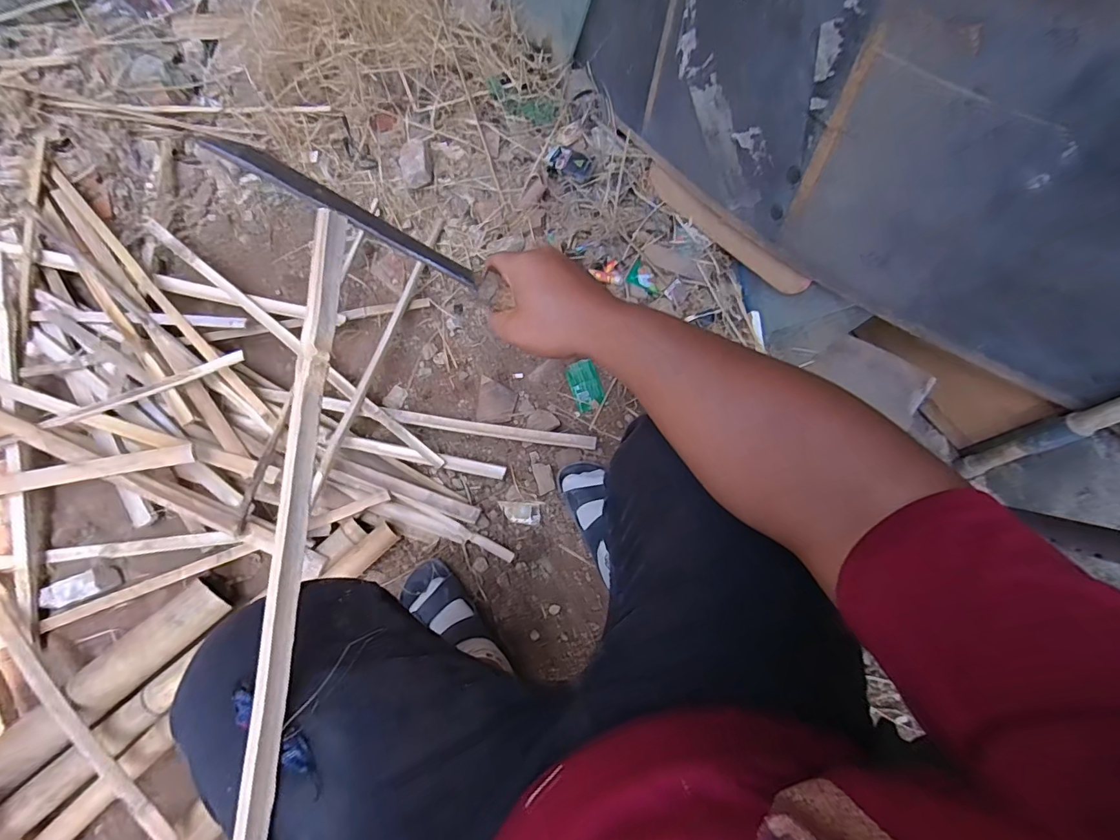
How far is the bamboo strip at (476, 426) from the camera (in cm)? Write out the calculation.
Endpoints: (393, 417), (597, 445)
Physical size ≈ 35.3 cm
Size in the image = sqrt((597 - 393)^2 + (445 - 417)^2) = 206 px
Focal length ≈ 470 px
Distance = focal length * physical size / size in the image = 470 * 35.3 / 206 = 80.5 cm
